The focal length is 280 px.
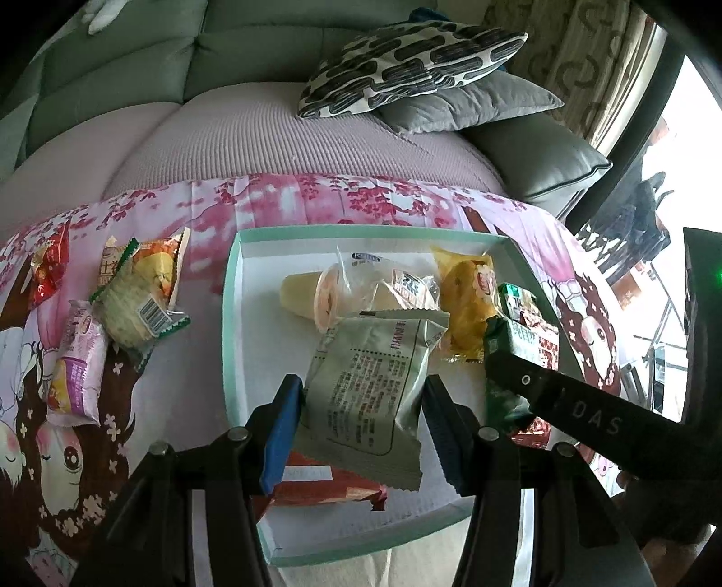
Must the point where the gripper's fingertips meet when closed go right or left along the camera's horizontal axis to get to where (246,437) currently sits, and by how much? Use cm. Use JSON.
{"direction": "left", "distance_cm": 3.3}

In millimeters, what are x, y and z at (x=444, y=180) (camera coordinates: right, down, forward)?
(135, -207, 393)

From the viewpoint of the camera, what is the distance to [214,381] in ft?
0.549

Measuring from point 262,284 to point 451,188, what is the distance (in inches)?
12.22

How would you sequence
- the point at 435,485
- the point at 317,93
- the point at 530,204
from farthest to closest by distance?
the point at 530,204, the point at 317,93, the point at 435,485

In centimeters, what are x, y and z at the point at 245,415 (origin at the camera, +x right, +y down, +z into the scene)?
(-7.3, 6.7, 15.8)

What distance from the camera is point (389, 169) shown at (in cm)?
36.3

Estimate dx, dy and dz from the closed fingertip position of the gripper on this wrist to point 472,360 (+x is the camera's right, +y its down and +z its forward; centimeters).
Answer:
(8.7, 0.3, 6.8)

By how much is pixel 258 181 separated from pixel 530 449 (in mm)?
338

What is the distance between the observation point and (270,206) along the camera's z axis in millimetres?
262

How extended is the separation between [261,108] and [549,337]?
0.566 m

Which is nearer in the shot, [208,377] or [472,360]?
[208,377]

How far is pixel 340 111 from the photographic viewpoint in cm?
38.1

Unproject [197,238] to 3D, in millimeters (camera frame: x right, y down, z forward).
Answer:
(-153, -68, 222)

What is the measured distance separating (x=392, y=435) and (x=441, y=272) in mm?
176

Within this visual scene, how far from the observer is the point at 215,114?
1.224ft

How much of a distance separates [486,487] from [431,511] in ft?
0.450

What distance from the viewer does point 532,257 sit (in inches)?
12.97

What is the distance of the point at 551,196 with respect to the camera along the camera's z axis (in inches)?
17.61

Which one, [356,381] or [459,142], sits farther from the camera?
[459,142]

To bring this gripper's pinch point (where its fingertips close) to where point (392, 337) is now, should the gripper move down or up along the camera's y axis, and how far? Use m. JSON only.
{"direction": "up", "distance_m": 0.023}

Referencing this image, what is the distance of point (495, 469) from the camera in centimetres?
5.6

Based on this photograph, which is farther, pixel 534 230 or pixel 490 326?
pixel 534 230

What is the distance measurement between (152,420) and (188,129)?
467 mm

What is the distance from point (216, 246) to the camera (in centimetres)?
22.4

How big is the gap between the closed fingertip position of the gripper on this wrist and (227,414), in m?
0.077

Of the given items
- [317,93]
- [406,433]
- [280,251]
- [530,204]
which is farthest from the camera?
[530,204]
